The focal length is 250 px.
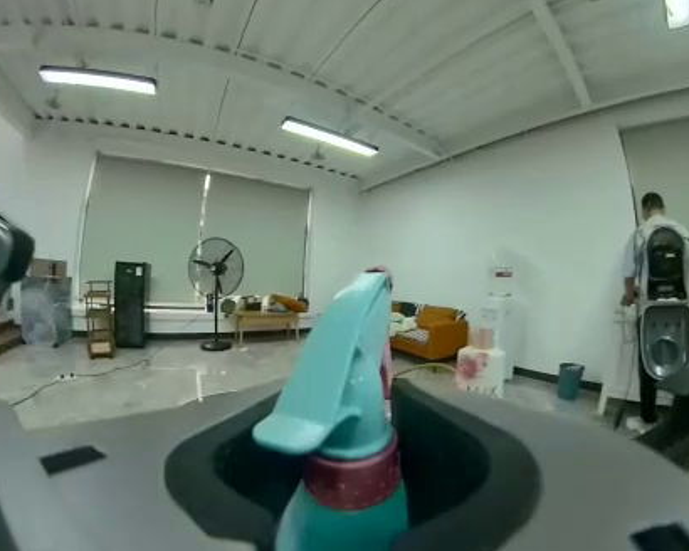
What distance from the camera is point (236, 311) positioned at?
3.520 meters

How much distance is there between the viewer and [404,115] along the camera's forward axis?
251.3 cm

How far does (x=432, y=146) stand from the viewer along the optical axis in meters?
2.928

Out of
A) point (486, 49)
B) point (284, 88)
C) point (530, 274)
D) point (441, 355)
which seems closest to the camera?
point (486, 49)

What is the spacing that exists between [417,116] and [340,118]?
0.916m

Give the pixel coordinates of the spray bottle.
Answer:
(331, 508)

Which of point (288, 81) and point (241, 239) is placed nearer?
point (288, 81)

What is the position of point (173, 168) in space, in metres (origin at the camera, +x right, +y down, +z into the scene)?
(-2.581, -1.553, 3.235)

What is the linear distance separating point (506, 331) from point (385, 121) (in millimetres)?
2586

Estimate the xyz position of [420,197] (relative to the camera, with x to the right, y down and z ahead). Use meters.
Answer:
(1.128, -1.154, 3.530)

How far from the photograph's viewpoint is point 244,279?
3.945m

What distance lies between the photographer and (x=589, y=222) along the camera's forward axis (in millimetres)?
1736

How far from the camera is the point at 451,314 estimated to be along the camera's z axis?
116.56 inches

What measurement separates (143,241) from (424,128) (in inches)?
162.21

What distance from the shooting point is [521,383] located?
6.800ft

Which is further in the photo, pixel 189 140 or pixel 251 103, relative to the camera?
pixel 189 140

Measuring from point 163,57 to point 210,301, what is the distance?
3073mm

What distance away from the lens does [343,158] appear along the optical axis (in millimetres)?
3868
